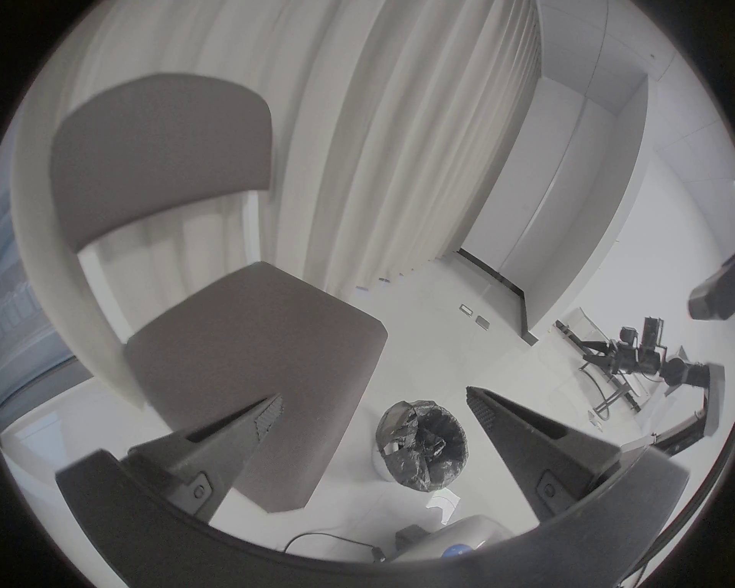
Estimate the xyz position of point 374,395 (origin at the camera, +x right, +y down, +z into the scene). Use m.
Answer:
(0.028, 0.407, 0.746)

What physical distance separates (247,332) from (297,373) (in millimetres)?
113

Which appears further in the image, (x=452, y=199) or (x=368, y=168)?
(x=452, y=199)

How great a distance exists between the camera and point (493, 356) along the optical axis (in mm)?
1169

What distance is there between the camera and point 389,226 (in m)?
1.005

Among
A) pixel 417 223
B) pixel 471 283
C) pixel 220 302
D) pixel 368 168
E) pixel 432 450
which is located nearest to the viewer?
pixel 220 302

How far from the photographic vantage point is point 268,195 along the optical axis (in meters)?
0.449

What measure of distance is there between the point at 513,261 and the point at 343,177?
2706 millimetres

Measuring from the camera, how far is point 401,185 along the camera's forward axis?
2.849 feet

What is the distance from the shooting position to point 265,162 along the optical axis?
342 mm

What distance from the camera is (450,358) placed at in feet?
3.406

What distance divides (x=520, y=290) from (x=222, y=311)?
10.258 ft

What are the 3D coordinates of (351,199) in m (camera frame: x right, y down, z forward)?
(-0.053, -0.316, 0.613)

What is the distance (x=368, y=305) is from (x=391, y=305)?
164 millimetres

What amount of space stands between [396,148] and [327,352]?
0.727m

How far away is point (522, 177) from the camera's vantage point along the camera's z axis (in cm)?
189.1

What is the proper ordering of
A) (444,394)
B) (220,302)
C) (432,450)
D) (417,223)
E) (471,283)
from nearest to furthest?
1. (220,302)
2. (432,450)
3. (444,394)
4. (417,223)
5. (471,283)

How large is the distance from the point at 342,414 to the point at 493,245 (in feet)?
9.646

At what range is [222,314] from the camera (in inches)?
11.99

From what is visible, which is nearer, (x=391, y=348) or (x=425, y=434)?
(x=425, y=434)

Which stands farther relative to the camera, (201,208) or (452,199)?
(452,199)

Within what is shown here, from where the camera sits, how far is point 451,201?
1370 millimetres

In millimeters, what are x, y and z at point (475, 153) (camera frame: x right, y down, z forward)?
(796, -1038, 1144)
